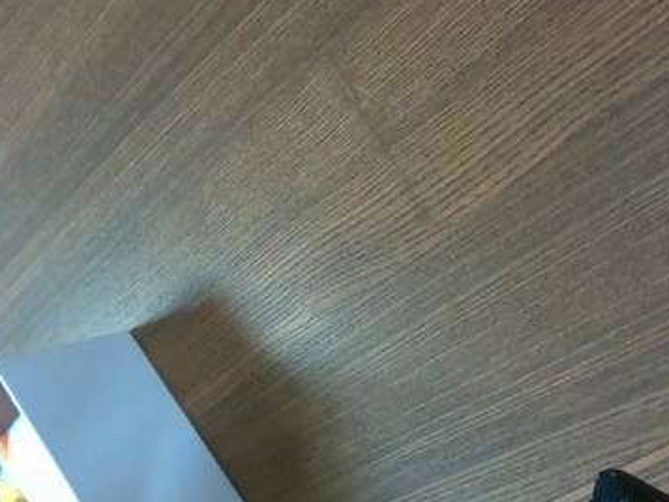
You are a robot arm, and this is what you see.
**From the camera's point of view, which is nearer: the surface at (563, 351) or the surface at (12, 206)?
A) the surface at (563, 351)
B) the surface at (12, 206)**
A

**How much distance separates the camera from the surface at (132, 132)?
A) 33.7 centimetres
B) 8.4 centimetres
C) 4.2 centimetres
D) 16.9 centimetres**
A

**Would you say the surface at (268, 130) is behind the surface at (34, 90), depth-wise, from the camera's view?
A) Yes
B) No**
B

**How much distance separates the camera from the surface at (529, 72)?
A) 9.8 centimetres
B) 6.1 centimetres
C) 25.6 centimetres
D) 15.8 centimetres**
C

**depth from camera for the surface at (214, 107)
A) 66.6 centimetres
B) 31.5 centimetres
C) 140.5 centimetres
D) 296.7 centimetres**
B

